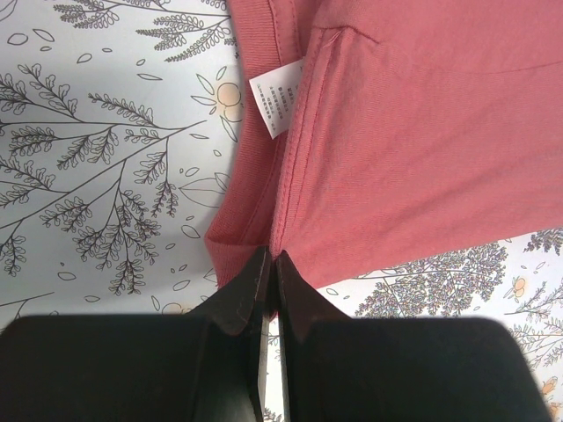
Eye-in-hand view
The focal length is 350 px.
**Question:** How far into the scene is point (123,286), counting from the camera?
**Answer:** 6.3 in.

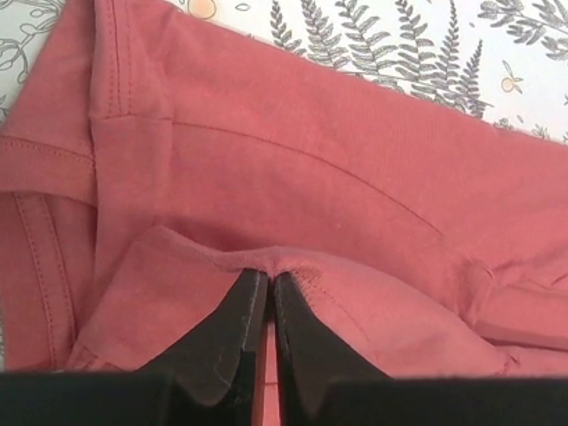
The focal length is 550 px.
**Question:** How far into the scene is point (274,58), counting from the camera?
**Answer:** 9.8 in.

